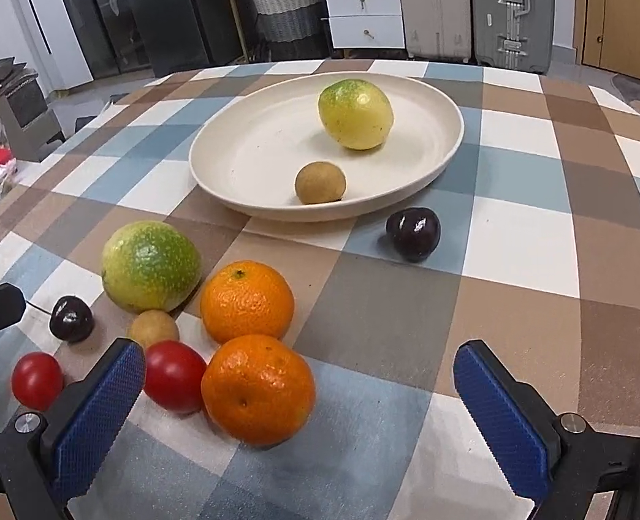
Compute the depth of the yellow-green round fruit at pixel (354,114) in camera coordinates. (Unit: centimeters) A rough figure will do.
about 24 centimeters
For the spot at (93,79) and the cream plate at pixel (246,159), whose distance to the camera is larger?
the spot at (93,79)
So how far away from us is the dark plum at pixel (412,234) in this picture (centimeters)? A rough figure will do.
about 18 centimeters
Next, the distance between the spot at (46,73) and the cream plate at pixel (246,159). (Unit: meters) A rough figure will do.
about 3.72 meters
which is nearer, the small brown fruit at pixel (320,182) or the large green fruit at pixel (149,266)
the large green fruit
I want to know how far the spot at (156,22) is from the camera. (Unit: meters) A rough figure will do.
about 1.75 meters
